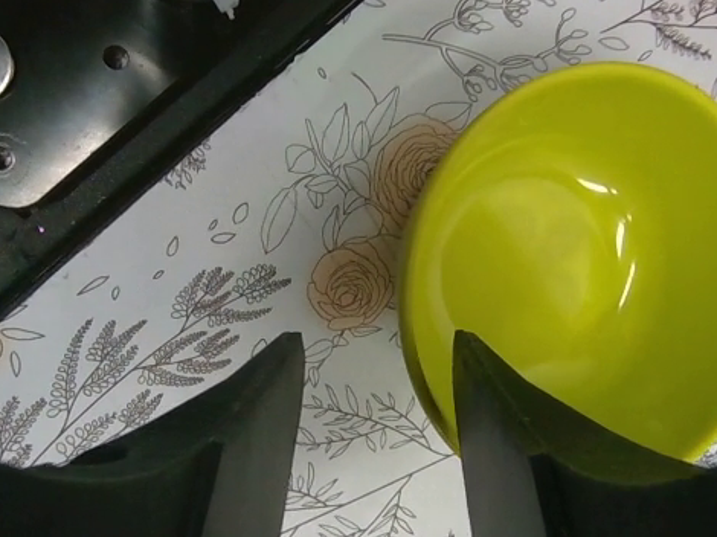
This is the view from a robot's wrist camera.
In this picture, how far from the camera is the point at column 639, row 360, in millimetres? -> 188 millimetres
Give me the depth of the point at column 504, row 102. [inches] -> 5.5 inches
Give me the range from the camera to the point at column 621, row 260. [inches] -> 7.6 inches
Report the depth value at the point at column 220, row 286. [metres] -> 0.178 metres
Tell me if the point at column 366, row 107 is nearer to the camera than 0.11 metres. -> no
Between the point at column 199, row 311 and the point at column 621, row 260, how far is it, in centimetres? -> 13.5 centimetres
